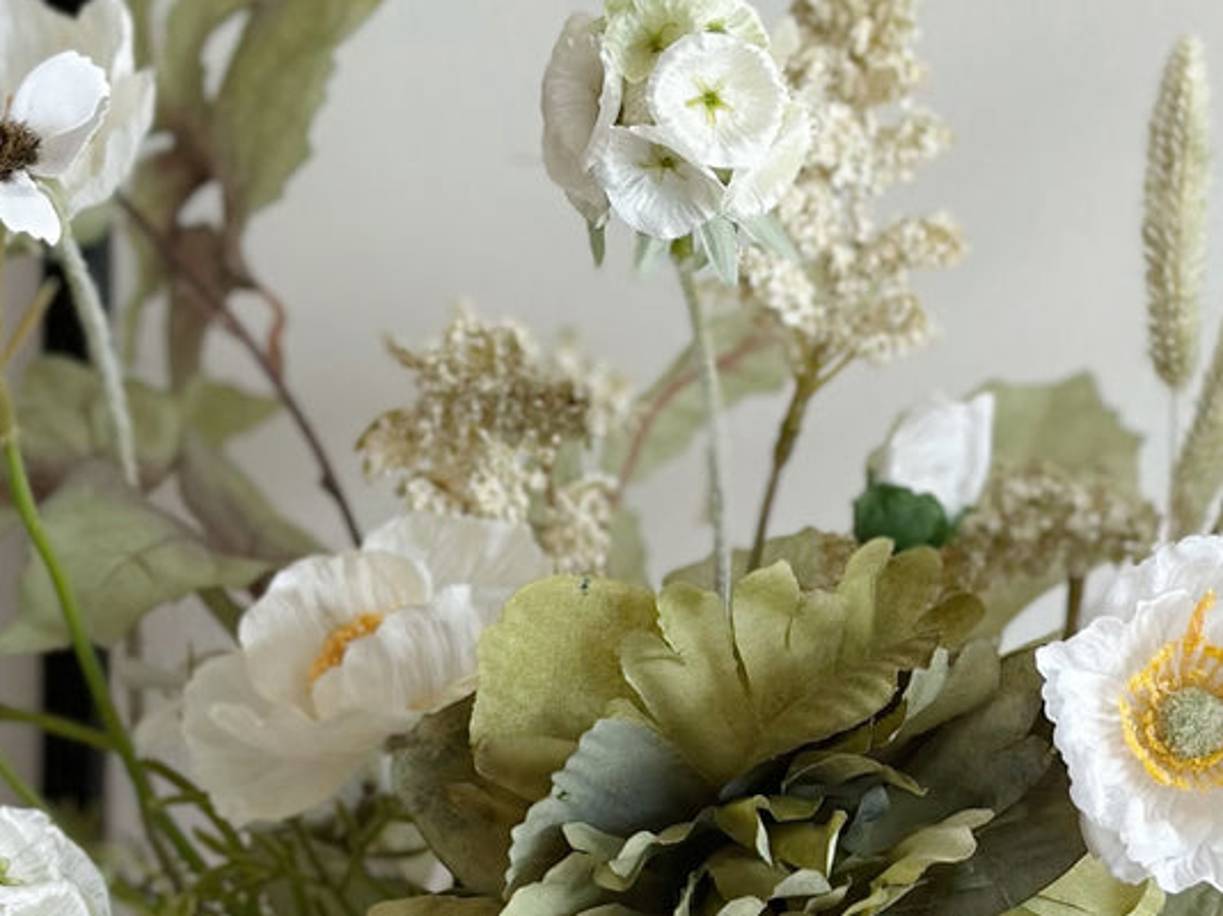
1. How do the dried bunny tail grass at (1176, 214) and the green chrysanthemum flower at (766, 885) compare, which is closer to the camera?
The green chrysanthemum flower.
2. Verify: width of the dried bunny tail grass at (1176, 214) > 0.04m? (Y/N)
N.
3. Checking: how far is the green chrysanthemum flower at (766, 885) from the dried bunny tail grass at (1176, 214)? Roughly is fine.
25cm.
